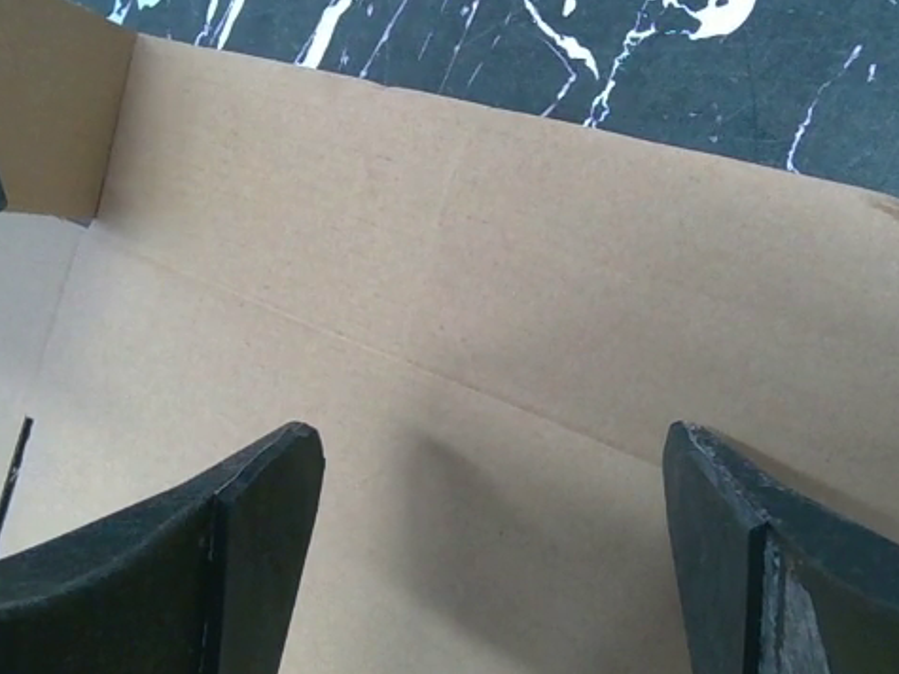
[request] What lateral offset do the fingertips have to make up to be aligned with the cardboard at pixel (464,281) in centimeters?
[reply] left: 0.6
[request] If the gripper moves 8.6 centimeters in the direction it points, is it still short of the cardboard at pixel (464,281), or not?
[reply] No
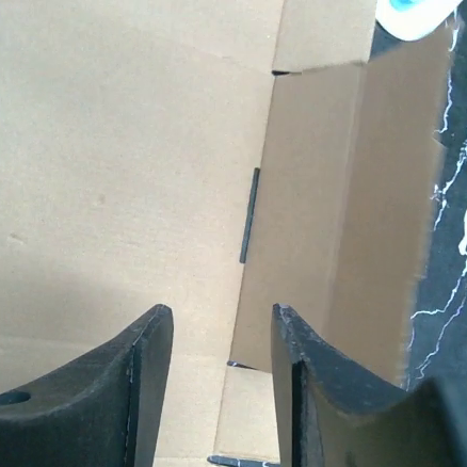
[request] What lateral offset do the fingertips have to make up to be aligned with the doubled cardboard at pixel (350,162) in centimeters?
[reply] right: 6.6
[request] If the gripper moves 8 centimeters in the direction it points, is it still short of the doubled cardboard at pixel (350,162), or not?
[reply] Yes
